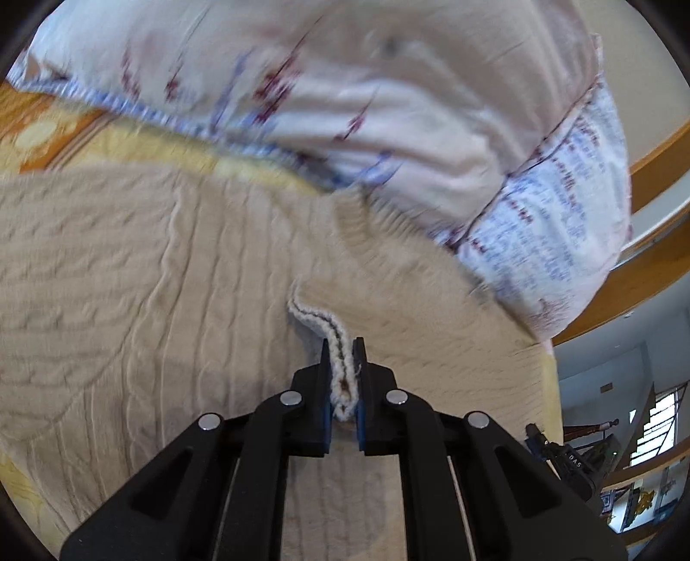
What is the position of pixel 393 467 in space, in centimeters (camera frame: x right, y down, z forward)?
(2.9, 10.8, 12.6)

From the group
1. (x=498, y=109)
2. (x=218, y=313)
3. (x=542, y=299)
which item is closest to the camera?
(x=218, y=313)

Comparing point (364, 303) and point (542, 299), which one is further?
point (542, 299)

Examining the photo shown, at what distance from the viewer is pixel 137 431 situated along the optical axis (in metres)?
0.064

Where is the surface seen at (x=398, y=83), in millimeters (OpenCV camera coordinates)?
(35, -127, 133)

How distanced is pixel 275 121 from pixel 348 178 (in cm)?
6.9

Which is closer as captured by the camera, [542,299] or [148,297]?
[148,297]

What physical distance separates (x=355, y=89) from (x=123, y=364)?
7.25 inches

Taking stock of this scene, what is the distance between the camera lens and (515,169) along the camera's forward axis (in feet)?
0.740

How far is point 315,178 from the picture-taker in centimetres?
18.5

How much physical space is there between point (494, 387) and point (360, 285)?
194 mm

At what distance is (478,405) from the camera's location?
20.3 centimetres

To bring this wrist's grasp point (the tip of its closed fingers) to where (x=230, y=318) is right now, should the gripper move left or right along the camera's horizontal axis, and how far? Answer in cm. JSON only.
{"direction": "left", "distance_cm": 5.0}

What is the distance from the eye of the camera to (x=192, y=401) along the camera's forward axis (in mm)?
84

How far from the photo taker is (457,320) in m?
0.233

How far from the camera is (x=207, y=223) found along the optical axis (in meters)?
0.120

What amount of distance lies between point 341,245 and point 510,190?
21.1 cm

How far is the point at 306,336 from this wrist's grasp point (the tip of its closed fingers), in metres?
0.020

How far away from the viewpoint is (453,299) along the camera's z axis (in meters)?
0.241

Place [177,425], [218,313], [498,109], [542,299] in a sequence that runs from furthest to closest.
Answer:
[542,299] → [498,109] → [218,313] → [177,425]

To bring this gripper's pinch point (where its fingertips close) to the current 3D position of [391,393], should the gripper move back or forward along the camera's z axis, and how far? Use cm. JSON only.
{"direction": "back", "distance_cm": 5.1}

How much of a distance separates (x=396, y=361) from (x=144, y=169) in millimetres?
192

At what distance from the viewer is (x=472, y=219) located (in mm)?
245

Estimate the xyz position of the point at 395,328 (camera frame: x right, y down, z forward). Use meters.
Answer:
(0.035, 0.032, 0.177)

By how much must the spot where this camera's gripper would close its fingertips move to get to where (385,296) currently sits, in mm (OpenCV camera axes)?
(29, -25, 52)

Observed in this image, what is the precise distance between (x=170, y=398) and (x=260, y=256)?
0.270 feet

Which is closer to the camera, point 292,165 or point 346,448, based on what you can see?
point 346,448
